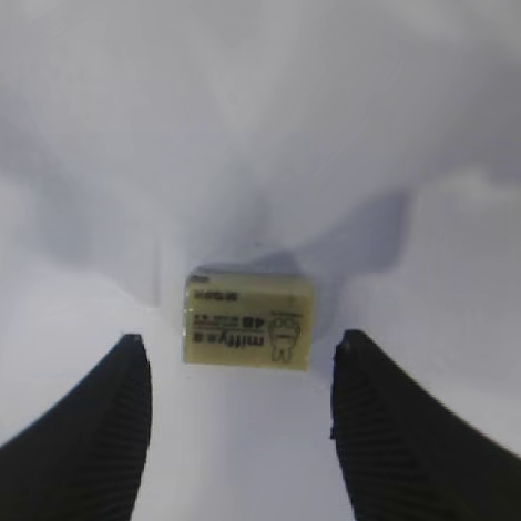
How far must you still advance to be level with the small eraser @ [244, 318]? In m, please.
Roughly 0.014 meters ahead of the tips.
